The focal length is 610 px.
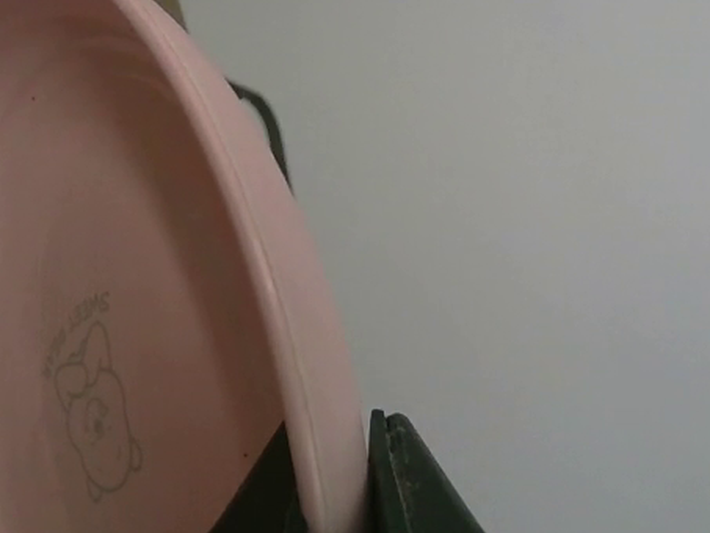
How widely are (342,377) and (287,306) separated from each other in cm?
1.4

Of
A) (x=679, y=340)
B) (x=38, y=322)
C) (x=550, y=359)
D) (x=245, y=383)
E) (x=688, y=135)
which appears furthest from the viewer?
(x=550, y=359)

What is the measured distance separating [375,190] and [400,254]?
54 mm

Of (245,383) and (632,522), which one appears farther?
(632,522)

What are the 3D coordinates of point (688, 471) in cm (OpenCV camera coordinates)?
(23.3, 14.2, 44.1)

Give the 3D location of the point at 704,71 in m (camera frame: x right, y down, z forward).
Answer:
(0.221, -0.123, 0.383)

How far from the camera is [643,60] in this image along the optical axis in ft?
1.29

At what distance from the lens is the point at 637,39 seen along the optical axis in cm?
39.2

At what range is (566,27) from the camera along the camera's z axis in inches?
15.99

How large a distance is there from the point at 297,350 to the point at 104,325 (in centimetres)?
9.7

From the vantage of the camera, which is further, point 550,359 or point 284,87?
point 284,87

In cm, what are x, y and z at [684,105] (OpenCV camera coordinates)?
(21.1, -10.3, 39.1)

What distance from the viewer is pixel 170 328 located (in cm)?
13.4

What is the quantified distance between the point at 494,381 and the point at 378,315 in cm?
10.3

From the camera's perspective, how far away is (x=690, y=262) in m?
0.41

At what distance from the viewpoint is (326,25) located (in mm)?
467

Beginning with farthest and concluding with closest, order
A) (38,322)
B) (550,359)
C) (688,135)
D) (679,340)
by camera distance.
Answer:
(550,359)
(679,340)
(688,135)
(38,322)

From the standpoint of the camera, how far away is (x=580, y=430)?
463 millimetres

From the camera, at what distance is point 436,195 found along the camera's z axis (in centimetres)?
46.5

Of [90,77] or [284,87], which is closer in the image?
[90,77]

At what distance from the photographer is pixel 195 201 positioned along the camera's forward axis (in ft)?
0.40

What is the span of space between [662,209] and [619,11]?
0.13m

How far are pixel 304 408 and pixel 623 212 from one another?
0.40 metres
